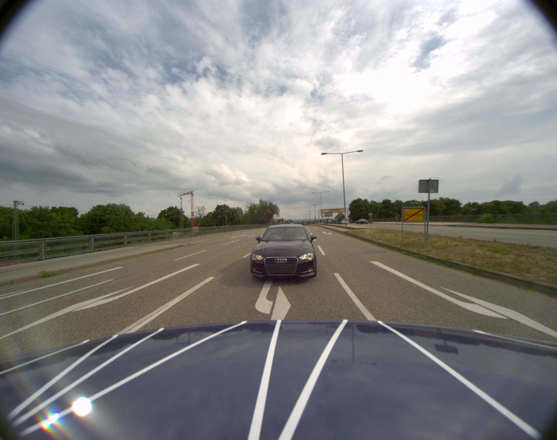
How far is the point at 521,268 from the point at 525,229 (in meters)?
18.6

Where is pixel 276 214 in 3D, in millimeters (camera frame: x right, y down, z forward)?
(-1193, -3027, 76053)

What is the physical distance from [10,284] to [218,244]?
10202 mm

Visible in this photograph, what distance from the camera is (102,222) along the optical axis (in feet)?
218

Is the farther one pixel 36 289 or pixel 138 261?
pixel 138 261

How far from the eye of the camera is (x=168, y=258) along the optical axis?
10266 millimetres

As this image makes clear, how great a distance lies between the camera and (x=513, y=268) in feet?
16.6

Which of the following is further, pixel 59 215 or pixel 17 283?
pixel 59 215

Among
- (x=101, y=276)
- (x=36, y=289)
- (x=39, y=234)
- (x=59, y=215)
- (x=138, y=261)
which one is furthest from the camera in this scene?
(x=59, y=215)

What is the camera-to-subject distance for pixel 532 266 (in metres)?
5.10

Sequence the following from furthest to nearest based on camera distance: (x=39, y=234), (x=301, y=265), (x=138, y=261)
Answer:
(x=39, y=234)
(x=138, y=261)
(x=301, y=265)

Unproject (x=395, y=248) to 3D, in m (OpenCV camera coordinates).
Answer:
(5.44, 1.22, 9.16)

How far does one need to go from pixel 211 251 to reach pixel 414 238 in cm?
1174

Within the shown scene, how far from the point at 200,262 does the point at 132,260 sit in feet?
15.1

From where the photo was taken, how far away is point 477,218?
2550cm

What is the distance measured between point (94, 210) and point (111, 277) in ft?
325

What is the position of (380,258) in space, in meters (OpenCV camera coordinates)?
(4.06, 1.47, 7.87)

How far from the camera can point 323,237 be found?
16.8 meters

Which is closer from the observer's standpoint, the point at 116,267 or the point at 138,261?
the point at 116,267

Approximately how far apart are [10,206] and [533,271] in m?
116

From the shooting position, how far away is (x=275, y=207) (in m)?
72.7

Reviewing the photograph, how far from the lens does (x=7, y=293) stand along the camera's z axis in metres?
5.66

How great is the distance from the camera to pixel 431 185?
28.5 feet
